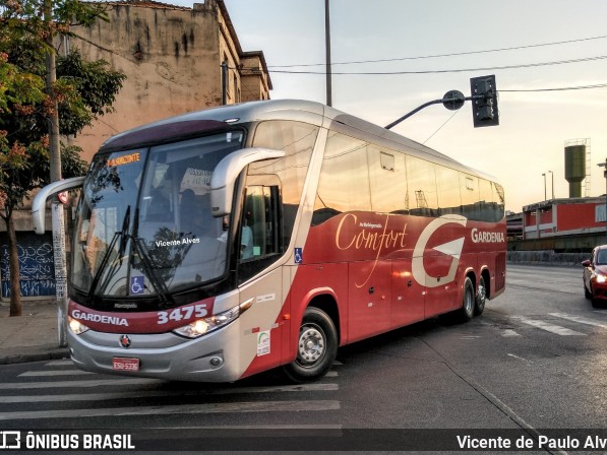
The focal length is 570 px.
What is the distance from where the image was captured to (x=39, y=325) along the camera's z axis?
44.2 ft

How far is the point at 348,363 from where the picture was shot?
8548mm

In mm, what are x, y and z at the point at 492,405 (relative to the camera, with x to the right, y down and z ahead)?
(1982, 1870, 5936)

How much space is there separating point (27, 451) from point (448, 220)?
9.17 m

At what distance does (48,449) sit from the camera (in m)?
5.05

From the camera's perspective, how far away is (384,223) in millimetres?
9143

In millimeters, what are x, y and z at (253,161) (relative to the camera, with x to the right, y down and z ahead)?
(-526, -693, 5989)

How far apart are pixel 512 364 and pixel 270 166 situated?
14.8 ft

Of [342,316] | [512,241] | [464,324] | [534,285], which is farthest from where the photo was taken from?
[512,241]

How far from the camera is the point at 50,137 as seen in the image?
36.9ft

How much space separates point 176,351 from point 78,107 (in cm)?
762

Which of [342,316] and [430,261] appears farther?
[430,261]

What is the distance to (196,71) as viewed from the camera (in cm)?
2293

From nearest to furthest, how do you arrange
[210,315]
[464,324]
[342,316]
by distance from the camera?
[210,315]
[342,316]
[464,324]

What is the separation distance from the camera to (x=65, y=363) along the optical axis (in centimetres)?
972

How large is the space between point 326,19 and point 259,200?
14588 millimetres

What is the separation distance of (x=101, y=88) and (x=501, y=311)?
482 inches

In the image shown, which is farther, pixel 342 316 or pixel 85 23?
pixel 85 23

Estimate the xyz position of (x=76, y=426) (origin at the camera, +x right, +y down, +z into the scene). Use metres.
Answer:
(-2.27, 1.99, 5.70)

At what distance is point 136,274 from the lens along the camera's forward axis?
5.99m

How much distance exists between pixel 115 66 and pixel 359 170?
17.3m

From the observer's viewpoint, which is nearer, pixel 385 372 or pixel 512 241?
pixel 385 372

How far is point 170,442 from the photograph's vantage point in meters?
5.06
